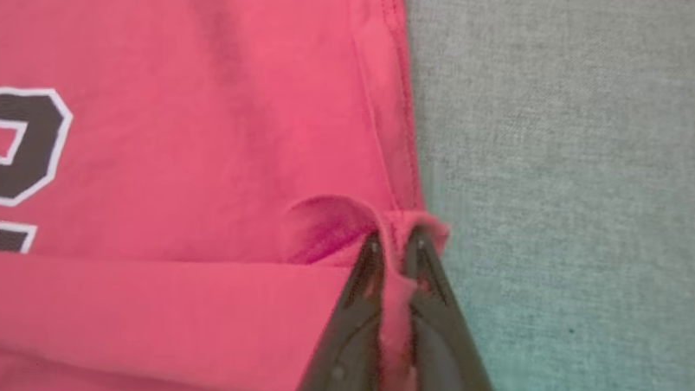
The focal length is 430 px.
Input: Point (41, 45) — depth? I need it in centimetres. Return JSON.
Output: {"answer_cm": 17.4}
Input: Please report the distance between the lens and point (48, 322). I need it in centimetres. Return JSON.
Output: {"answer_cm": 12.9}
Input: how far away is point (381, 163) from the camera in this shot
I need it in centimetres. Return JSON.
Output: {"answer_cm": 13.6}
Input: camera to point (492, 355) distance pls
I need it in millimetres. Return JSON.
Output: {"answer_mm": 122}
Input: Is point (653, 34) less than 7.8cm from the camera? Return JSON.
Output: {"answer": false}
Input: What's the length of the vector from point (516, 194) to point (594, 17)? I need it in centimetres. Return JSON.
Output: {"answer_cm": 7.9}
